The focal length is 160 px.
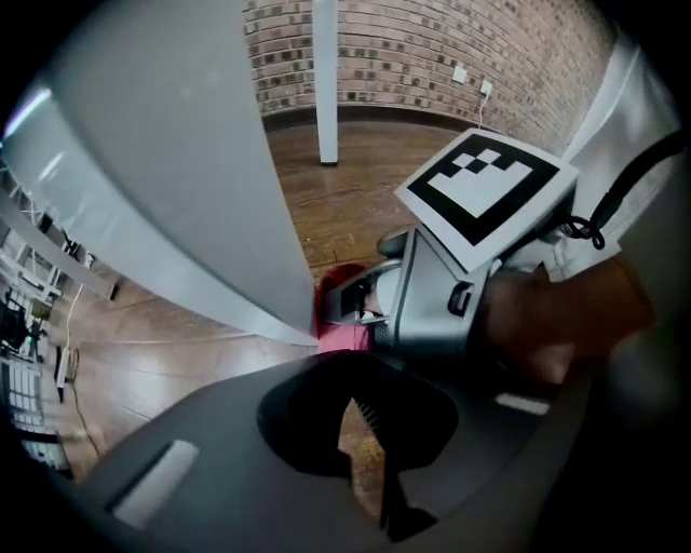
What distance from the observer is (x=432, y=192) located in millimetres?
82

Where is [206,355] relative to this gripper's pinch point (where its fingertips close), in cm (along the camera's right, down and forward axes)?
(-25.9, 9.8, 10.8)

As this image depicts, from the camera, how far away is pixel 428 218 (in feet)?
0.26

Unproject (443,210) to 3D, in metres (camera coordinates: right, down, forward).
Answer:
(0.049, -0.031, 0.074)

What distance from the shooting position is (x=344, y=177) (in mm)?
428

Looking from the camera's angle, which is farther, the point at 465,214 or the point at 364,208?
the point at 364,208

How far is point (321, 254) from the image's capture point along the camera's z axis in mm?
305

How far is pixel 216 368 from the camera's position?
211 millimetres

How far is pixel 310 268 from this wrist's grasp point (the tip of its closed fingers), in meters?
0.21

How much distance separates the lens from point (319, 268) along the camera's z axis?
29.1cm

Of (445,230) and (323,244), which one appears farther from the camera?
(323,244)

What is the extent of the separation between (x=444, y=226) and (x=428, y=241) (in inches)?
0.43

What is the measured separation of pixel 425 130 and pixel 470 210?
111.7 centimetres

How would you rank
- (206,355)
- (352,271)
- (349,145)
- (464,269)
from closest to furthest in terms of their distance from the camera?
1. (464,269)
2. (352,271)
3. (206,355)
4. (349,145)

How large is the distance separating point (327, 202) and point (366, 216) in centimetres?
10.3

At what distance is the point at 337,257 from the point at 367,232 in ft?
0.28

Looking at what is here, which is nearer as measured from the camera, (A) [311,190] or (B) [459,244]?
(B) [459,244]

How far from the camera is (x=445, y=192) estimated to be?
0.250ft

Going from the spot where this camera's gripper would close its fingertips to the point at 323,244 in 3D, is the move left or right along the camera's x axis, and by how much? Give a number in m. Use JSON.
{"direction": "left", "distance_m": 0.056}

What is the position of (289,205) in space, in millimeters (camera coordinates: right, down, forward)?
(-141, -160, 371)

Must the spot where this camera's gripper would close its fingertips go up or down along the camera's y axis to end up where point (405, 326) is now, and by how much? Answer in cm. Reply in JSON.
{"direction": "up", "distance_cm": 2.6}

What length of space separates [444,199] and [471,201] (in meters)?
0.01

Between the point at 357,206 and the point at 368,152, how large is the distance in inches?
12.50

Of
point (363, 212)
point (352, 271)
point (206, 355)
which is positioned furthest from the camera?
point (363, 212)

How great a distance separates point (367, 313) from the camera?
4.46 inches

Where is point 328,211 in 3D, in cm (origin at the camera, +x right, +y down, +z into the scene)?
(-4.3, -13.9, 36.1)

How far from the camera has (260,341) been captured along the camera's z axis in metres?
0.23
